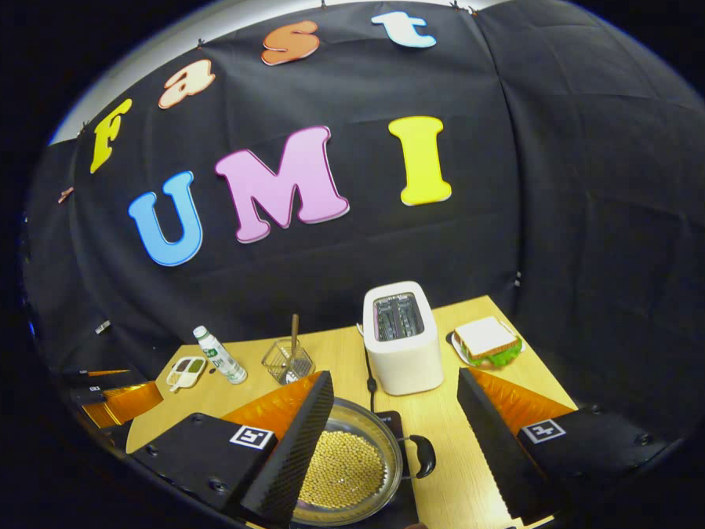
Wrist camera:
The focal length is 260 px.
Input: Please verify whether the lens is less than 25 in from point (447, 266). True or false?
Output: false
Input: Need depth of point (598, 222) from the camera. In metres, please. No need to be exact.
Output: 0.45
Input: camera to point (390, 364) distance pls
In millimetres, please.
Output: 385
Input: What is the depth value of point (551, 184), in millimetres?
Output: 572
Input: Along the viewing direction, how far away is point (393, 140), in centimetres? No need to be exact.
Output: 66
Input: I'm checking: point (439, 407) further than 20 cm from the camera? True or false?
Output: true
